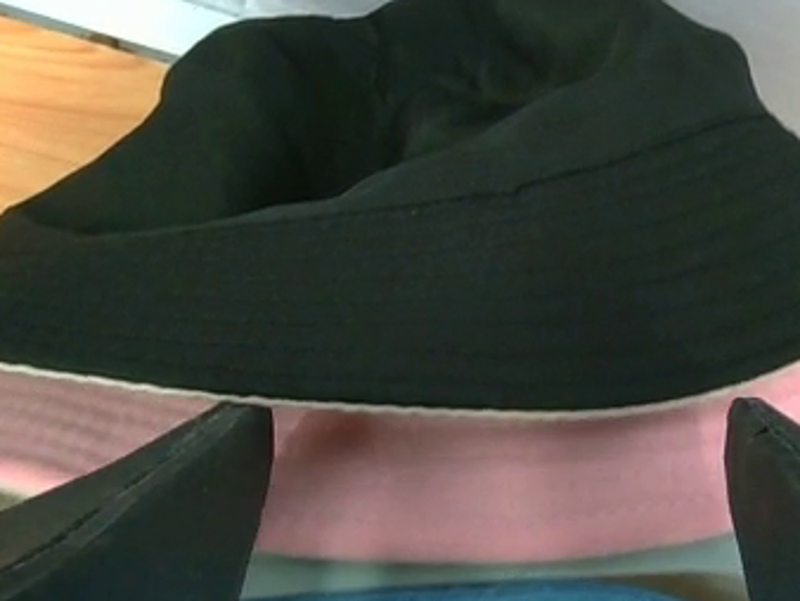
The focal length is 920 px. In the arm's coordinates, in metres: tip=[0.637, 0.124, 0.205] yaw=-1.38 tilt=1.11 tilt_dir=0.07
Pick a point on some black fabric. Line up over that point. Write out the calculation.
Black fabric: pixel (486, 240)
Spot straight below the gripper: (460, 436)
Error right in the picture ≈ 0.006 m
Error up in the picture ≈ 0.044 m
Picture right, in the arm's axes = (cos(yaw), sin(yaw)) = (cos(-1.38), sin(-1.38)) = (0.190, -0.982)
Picture up, in the arm's axes = (-sin(yaw), cos(yaw)) = (0.982, 0.190)
Move = error right * picture right + error up * picture up = 0.006 * (0.190, -0.982) + 0.044 * (0.982, 0.190) = (0.044, 0.002) m
Target = tip + move = (0.637, 0.124) + (0.044, 0.002) = (0.681, 0.126) m
Distance to move = sqrt(0.044^2 + 0.002^2) = 0.044 m
Lined up before the move (within 0.02 m)? 0.044 >= 0.02, so no
